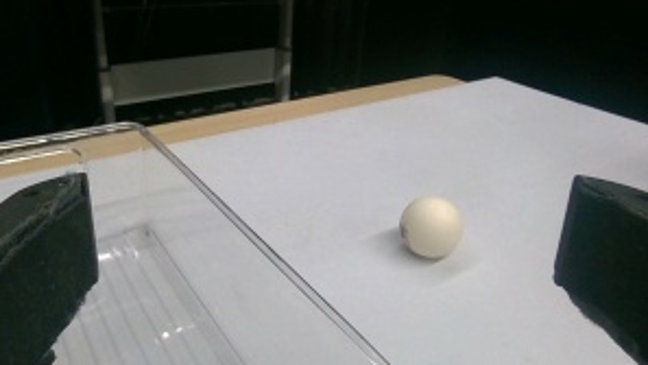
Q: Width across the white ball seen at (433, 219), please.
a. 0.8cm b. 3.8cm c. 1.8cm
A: b.
